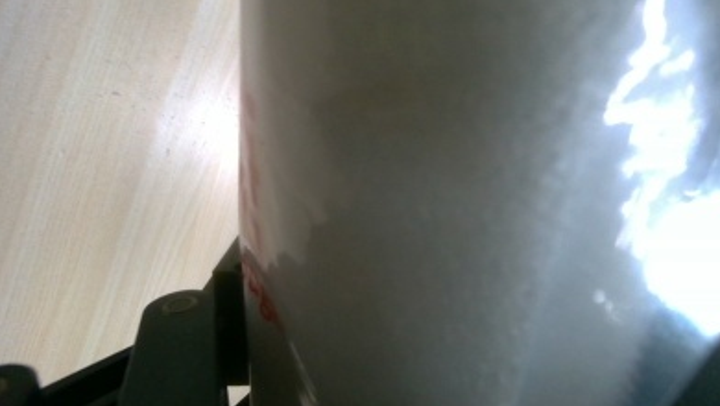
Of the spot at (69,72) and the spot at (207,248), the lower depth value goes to the spot at (69,72).
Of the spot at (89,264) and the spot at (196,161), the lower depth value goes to the spot at (89,264).
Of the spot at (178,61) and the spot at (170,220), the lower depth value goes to the spot at (178,61).
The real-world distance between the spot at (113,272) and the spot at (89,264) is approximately 0.019 m.
